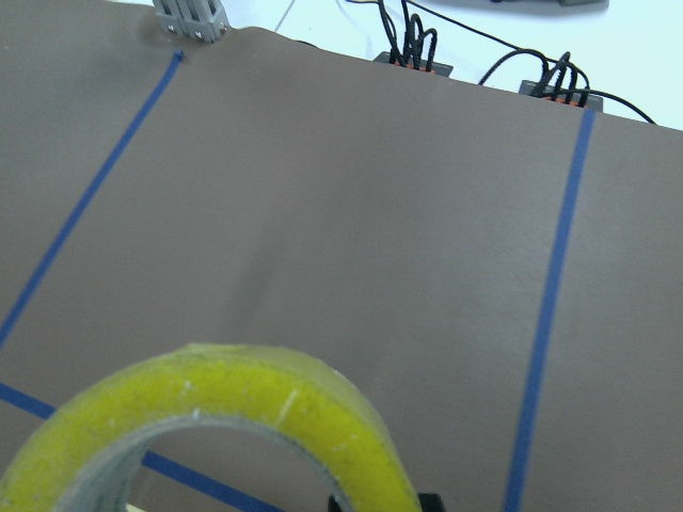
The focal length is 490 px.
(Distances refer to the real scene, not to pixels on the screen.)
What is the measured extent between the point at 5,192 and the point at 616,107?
69.7 cm

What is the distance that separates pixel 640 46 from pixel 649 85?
7.8 cm

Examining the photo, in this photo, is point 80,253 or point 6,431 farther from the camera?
point 80,253

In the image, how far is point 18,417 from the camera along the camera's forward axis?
1.260 ft

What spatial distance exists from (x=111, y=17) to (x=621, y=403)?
622 mm

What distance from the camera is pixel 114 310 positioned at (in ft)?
1.345

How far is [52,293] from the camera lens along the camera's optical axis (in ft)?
1.387

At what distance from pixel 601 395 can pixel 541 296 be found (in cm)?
9.2

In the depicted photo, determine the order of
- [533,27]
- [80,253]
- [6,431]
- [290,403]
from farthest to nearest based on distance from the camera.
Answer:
[533,27] → [80,253] → [6,431] → [290,403]

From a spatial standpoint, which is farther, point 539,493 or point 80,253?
point 80,253

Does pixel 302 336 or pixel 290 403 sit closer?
pixel 290 403

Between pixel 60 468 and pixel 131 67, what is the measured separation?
0.491 meters

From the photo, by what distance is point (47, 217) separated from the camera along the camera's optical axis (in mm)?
458

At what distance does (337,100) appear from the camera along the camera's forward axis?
0.486 m

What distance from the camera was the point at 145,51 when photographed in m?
0.527

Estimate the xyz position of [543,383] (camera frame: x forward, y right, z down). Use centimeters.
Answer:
(37.1, 15.2, 9.7)

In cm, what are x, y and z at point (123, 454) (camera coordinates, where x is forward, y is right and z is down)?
(14.1, -6.3, 5.8)

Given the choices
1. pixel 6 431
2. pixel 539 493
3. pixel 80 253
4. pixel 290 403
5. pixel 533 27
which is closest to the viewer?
pixel 290 403

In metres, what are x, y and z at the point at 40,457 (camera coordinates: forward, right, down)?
(0.132, -0.081, 0.055)

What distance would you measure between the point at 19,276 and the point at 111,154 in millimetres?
140

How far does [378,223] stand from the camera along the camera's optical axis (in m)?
0.441

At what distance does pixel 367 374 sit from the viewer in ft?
1.294

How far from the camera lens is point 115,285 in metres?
0.419
